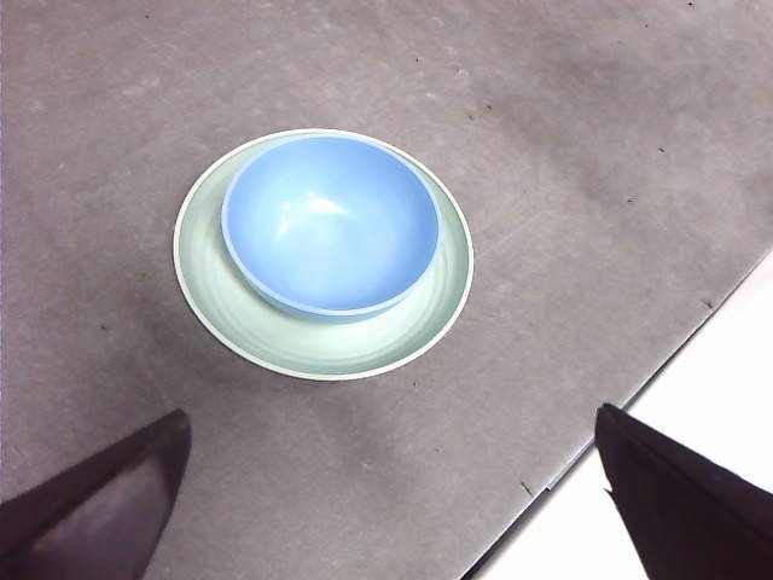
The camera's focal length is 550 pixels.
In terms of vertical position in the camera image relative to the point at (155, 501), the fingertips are further up.
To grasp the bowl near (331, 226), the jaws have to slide left.
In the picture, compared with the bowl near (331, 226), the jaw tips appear lower.
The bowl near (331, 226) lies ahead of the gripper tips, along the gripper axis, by 11 in.
